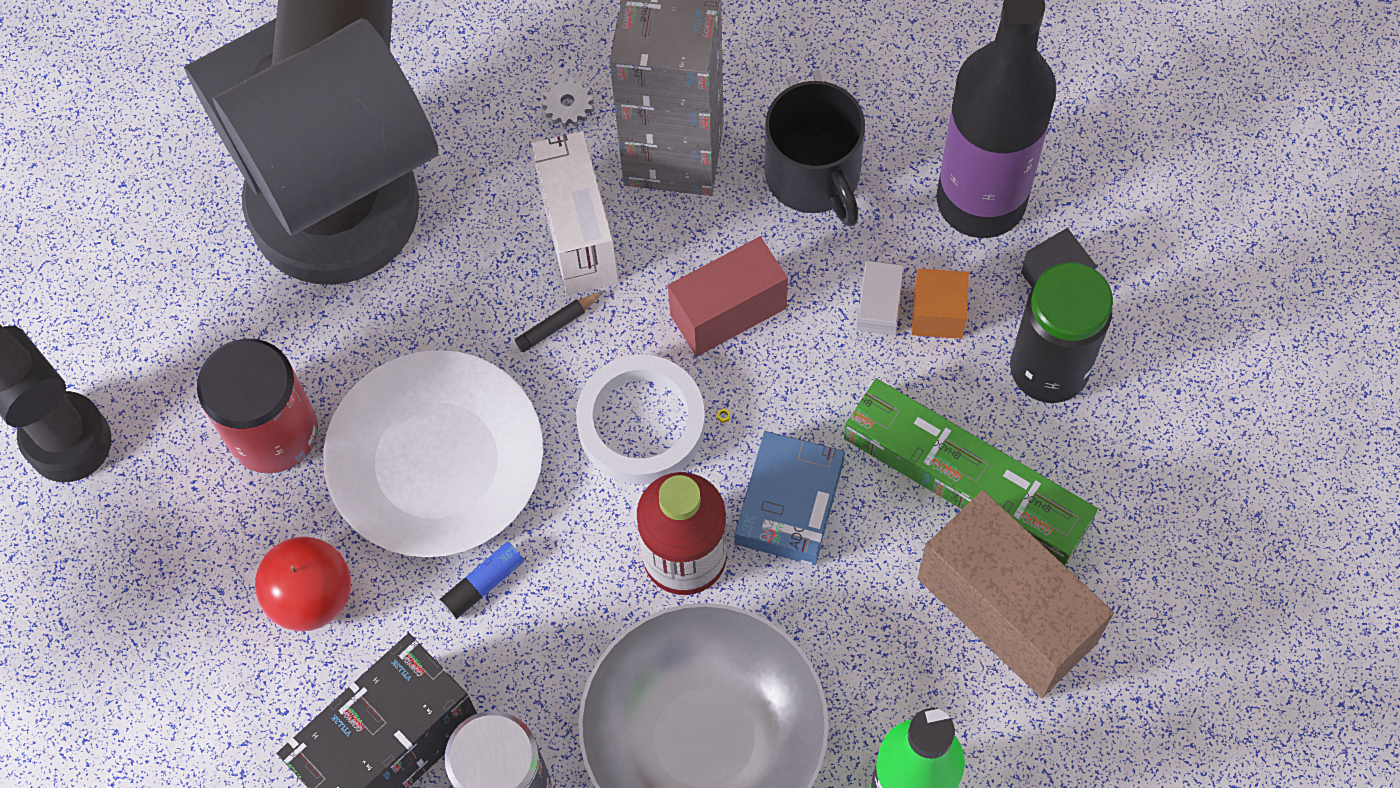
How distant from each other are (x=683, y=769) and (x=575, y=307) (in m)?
0.389

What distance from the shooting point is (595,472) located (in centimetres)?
175.2

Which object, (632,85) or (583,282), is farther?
(583,282)

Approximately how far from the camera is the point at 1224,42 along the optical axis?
6.185 feet

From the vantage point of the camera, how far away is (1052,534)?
1.686 meters

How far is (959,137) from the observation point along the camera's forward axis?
5.565ft

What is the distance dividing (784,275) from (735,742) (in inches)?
14.56

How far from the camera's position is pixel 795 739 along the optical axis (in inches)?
64.96

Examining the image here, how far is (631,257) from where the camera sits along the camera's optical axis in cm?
182.1

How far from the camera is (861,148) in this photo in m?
1.781

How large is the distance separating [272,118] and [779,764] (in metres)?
0.605

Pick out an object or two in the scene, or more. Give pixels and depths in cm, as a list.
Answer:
- block (880, 297): 177.6 cm
- bottle (997, 127): 164.7 cm

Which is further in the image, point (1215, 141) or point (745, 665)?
point (1215, 141)

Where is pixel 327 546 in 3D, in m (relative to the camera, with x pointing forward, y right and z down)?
(1.681, -0.285, 0.117)

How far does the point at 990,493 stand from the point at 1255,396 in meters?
0.243

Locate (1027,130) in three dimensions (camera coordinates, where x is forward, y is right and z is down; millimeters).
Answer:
(1654, 247, -199)

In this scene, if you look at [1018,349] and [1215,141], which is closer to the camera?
[1018,349]

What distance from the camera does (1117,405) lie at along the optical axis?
69.47 inches
